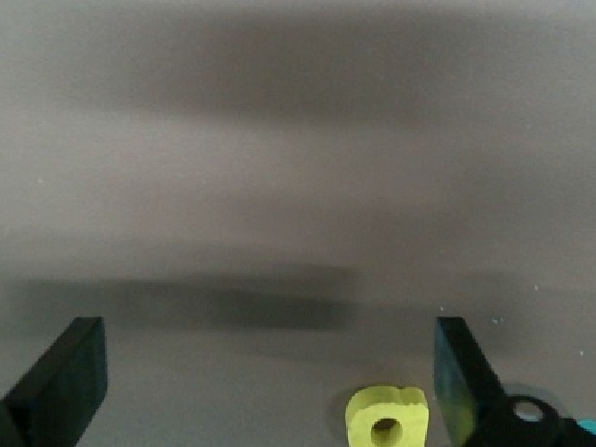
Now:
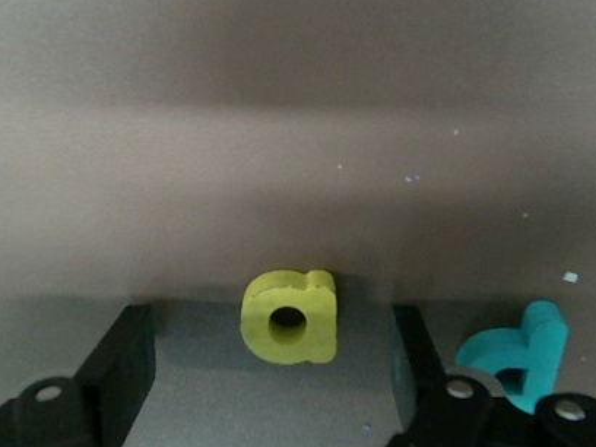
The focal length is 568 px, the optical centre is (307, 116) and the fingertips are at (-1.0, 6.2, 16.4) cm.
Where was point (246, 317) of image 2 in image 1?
[354, 425]
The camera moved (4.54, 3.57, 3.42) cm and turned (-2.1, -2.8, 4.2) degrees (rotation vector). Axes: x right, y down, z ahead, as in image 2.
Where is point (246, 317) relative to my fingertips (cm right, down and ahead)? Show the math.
In image 1: (354, 425)
Lens distortion: small
Without the rotation = (354, 425) rotated by (2.1, 2.8, -4.2) degrees = (402, 395)
Disparity in x = 402 - 246 = 156 px
Pixels from centre = 402 - 307 = 95 px
Depth = (focal length · move right - pixels from centre · move ahead) / disparity = (568 · 4.54 - 95 · 3.42) / 156 = (2578.72 - 324.9) / 156 = 2253.82 / 156 = 14.4 cm
Right of the camera = (x - centre x) · depth / focal length = (246 - 307) · 14.4 / 568 = -1.5 cm
Down from the camera = (y - centre y) · depth / focal length = (317 - 116) · 14.4 / 568 = 5.1 cm
From the fingertips = (right, down, depth) - fingertips = (-1.5, 5.1, 14.4) - (-1.0, 6.2, 16.4) = (-0.5, -1.1, -2.0) cm
Is that point where the fingertips would close? maybe
